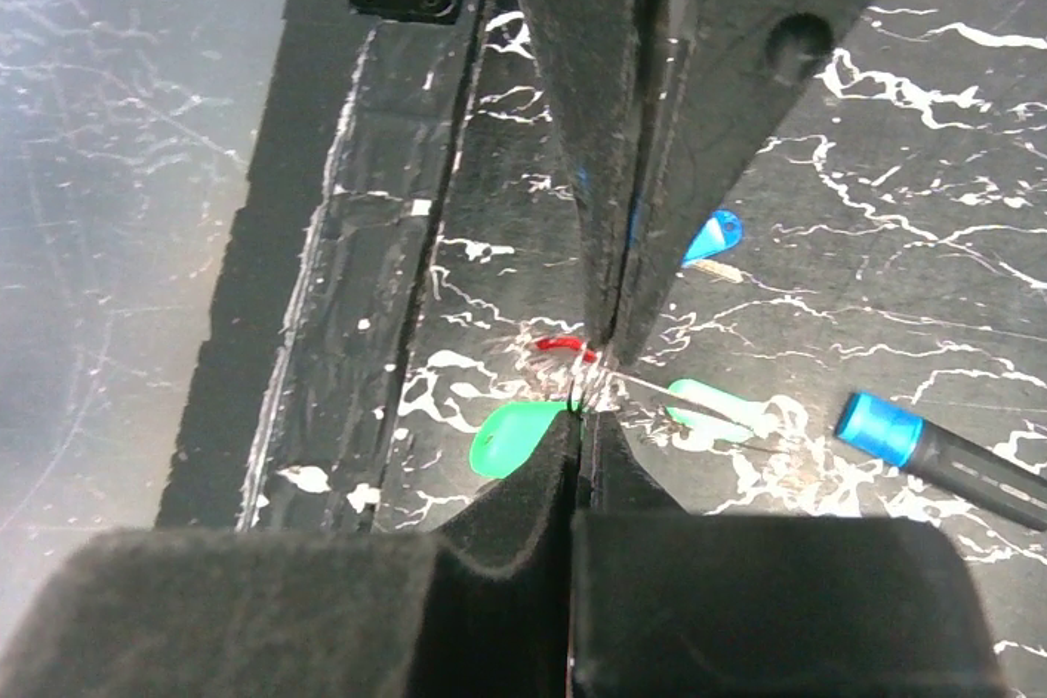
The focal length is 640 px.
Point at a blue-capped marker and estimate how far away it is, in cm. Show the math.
Location: (893, 434)
Edge pixels: (938, 487), (961, 437)
Apparent span = sqrt((961 - 938)**2 + (487 - 437)**2) = 55 px
Real span ~ 2.6 cm
Depth = focal length * real span / apparent span = 640 * 2.6 / 55 = 30.3 cm
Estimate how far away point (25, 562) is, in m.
0.363
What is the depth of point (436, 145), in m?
0.373
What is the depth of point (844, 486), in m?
0.321
